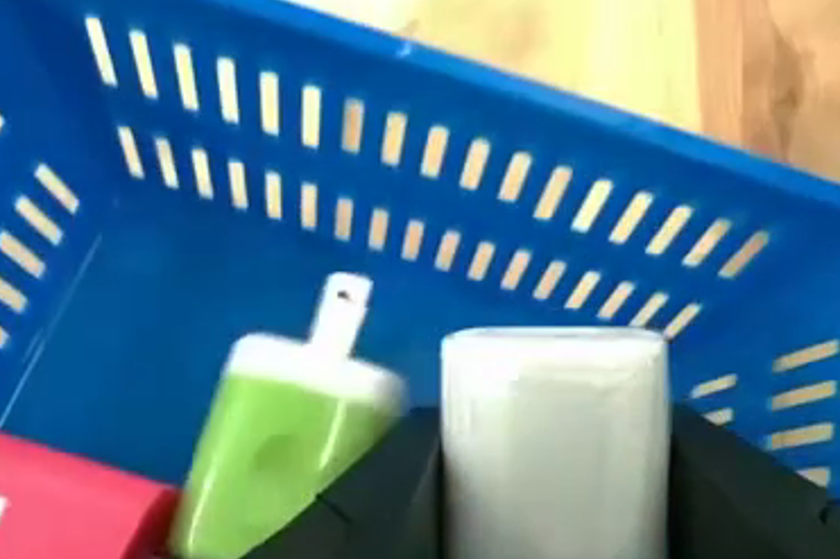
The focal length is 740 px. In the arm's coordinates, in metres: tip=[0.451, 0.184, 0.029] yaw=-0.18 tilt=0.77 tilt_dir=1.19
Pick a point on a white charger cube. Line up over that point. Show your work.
White charger cube: at (555, 446)
Going straight down, the gripper lands at: (556, 433)
Error right in the picture ≈ -0.007 m
Error up in the picture ≈ -0.007 m
Picture right, in the arm's axes = (cos(yaw), sin(yaw)) = (cos(-0.18), sin(-0.18)) = (0.984, -0.179)
Picture up, in the arm's axes = (-sin(yaw), cos(yaw)) = (0.179, 0.984)
Move = error right × picture right + error up × picture up = -0.007 × (0.984, -0.179) + (-0.007) × (0.179, 0.984) = (-0.008, -0.006) m
New position = tip + move = (0.451, 0.184) + (-0.008, -0.006) = (0.443, 0.178) m
Distance to move = √((-0.008)² + (-0.006)²) = 0.010 m
Already lined up (within 0.02 m)? 0.010 < 0.02, so yes
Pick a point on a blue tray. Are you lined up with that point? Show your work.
Blue tray: at (823, 256)
Going straight down, the gripper lands at: (556, 433)
Error right in the picture ≈ 0.044 m
Error up in the picture ≈ 0.028 m
Picture right, in the arm's axes = (cos(yaw), sin(yaw)) = (cos(-0.18), sin(-0.18)) = (0.984, -0.179)
Picture up, in the arm's axes = (-sin(yaw), cos(yaw)) = (0.179, 0.984)
Move = error right × picture right + error up × picture up = 0.044 × (0.984, -0.179) + 0.028 × (0.179, 0.984) = (0.048, 0.020) m
New position = tip + move = (0.451, 0.184) + (0.048, 0.020) = (0.499, 0.204) m
Distance to move = √(0.048² + 0.020²) = 0.052 m
Lined up (within 0.02 m)? 0.052 ≥ 0.02, so no
